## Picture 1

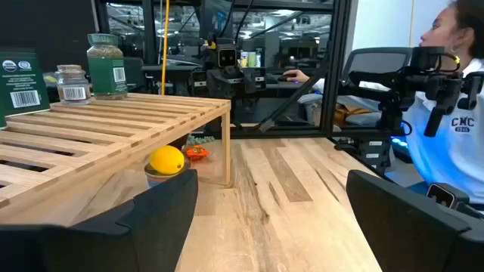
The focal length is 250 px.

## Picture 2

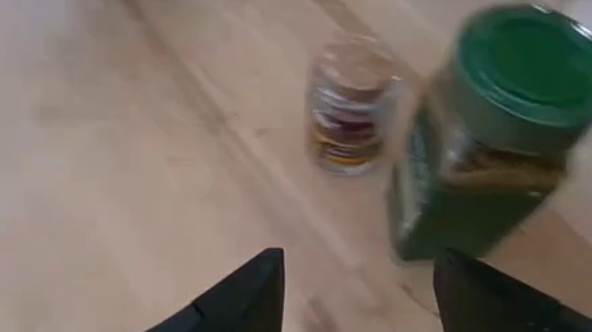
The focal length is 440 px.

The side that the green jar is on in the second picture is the right.
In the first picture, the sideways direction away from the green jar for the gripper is right.
